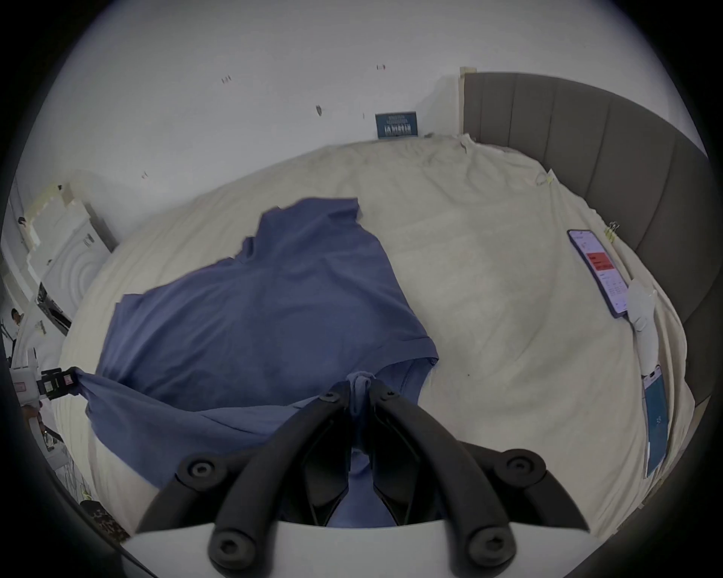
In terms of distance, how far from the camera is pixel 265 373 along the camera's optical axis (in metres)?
0.180

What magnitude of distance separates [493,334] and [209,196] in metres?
0.945

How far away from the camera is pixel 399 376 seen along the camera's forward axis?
0.168 meters

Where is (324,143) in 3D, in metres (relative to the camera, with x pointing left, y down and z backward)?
(0.158, -0.614, -0.761)

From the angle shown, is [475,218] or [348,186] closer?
[475,218]

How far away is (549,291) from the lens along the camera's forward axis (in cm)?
18.9

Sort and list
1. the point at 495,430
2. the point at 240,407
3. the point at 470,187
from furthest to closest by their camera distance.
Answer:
1. the point at 470,187
2. the point at 240,407
3. the point at 495,430

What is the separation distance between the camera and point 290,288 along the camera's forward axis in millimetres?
243

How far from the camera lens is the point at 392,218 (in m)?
0.313

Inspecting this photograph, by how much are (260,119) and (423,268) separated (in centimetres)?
91.5

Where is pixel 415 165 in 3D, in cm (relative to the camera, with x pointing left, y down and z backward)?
(-13.0, -29.9, -45.1)

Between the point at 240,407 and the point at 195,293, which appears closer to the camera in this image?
the point at 240,407

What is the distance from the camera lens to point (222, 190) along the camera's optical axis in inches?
25.75

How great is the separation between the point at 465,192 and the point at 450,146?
340 mm

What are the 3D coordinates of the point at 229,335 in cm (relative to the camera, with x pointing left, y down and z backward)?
(15.2, 5.3, -21.3)

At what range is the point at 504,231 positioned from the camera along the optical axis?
0.258 m

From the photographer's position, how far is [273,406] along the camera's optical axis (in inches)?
6.39

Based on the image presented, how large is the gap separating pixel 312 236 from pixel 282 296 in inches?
3.81

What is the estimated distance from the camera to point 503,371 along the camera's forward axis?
15.5 centimetres

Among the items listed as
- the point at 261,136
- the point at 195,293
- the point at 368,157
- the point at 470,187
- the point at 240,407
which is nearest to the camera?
the point at 240,407

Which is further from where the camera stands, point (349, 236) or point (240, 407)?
point (349, 236)

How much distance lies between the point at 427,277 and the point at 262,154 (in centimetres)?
91.8

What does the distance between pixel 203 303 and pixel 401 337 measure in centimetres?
26.9
